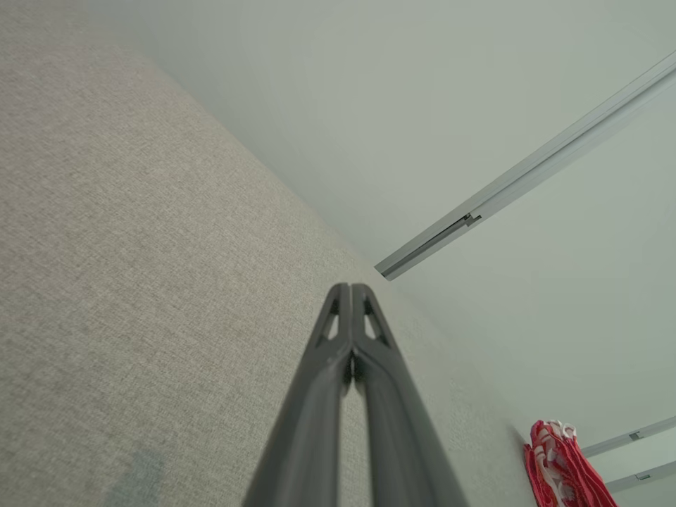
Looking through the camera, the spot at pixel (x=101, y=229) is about 204 mm away.
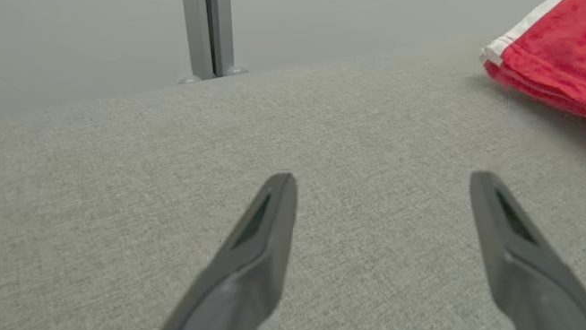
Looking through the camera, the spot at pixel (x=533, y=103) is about 334 mm away.
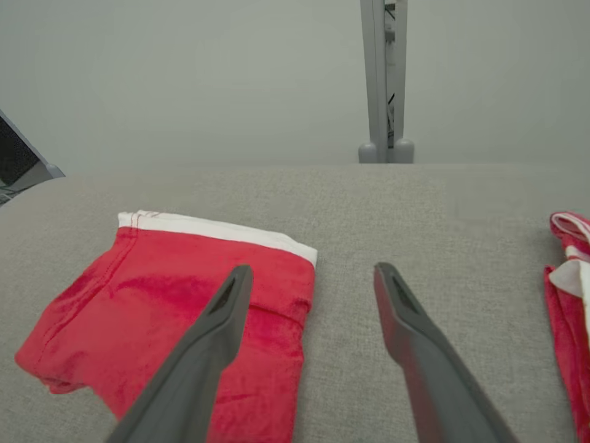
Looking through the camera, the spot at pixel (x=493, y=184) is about 288 mm away.
